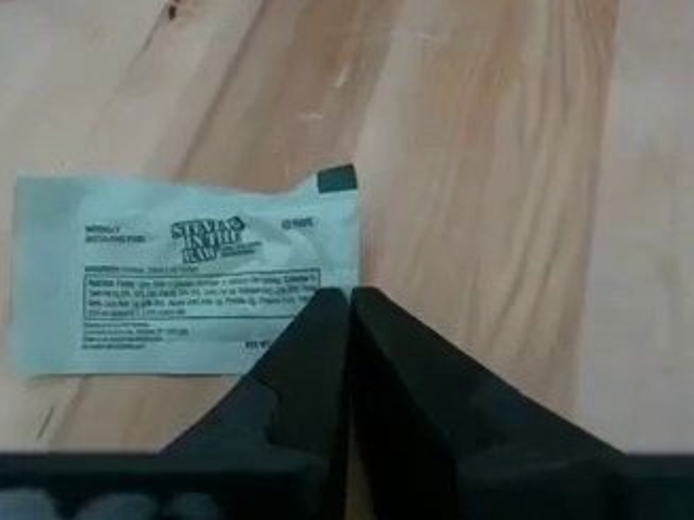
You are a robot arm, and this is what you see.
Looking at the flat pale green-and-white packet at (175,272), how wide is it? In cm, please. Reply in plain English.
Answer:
To fit around the flat pale green-and-white packet at (175,272), the fingers should spread 3.4 centimeters.
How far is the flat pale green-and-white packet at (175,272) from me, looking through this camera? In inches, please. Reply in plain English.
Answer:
From the lens, the flat pale green-and-white packet at (175,272) is about 4.7 inches away.
